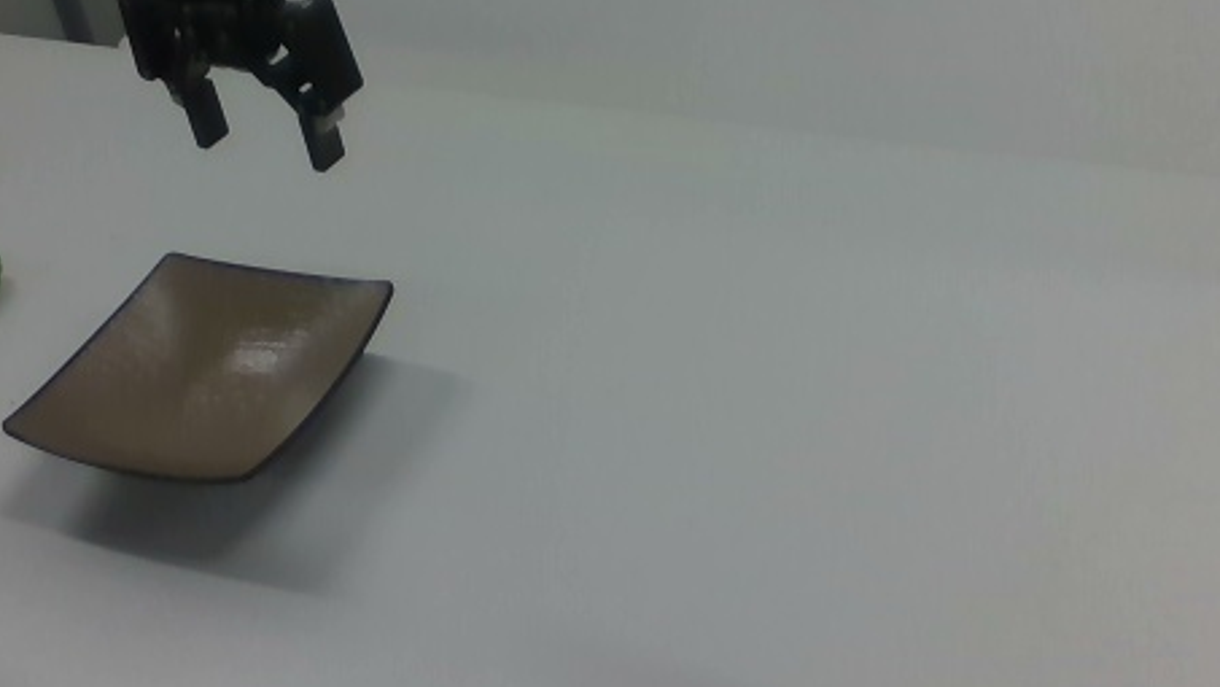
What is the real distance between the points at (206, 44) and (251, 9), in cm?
5.2
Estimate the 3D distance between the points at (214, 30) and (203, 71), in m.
0.076
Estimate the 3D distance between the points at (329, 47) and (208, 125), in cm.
13.1
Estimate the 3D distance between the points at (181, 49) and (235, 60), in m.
0.035
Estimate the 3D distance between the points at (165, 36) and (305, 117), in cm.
12.1
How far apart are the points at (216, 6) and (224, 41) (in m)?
0.020
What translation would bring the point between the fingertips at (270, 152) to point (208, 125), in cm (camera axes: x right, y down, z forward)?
-3.9, -1.6, 1.7
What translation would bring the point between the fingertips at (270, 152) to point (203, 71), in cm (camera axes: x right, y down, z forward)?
-4.0, -4.7, 0.7
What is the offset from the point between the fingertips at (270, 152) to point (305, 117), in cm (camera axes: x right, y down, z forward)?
2.7, -1.8, -5.6
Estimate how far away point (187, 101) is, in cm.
94.5
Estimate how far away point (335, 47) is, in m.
0.869
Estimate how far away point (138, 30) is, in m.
0.932
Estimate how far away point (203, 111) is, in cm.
95.7
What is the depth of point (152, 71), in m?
0.946
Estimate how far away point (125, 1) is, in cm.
92.1
